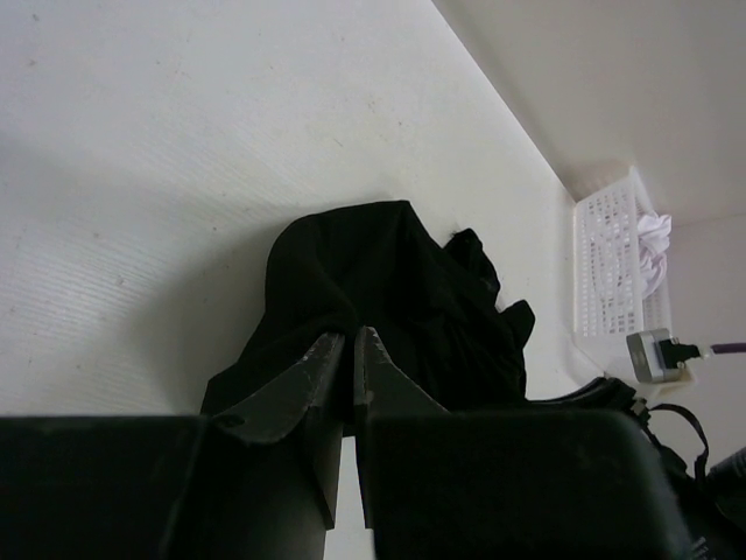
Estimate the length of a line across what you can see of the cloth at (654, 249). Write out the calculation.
Actual span ≈ 14.5 cm
Opposite edges: (654, 214), (654, 291)
Span in pixels = 291 − 214 = 77 px
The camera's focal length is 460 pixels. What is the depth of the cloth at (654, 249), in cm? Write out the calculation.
Depth = focal length × actual span / span in pixels = 460 × 14.5 / 77 = 86.6 cm
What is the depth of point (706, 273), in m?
0.824
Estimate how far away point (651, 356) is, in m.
0.350
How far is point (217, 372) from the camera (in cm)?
26.7
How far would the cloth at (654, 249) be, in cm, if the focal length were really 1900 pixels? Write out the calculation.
Depth = focal length × actual span / span in pixels = 1900 × 14.5 / 77 = 357.8 cm
